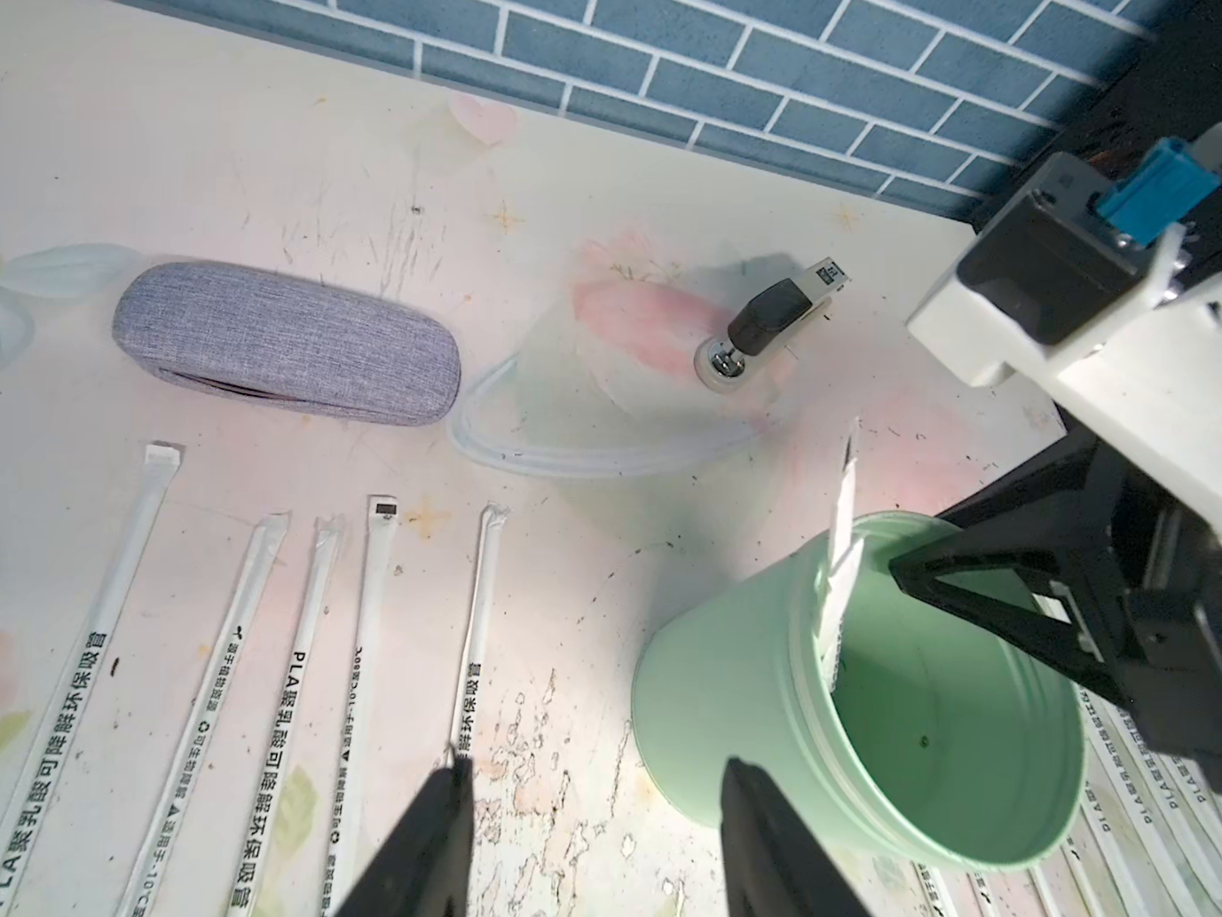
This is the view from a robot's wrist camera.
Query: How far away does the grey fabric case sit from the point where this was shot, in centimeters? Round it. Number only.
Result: 29
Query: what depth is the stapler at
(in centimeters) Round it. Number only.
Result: 38
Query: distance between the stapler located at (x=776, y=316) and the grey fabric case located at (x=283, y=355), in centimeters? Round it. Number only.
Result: 28
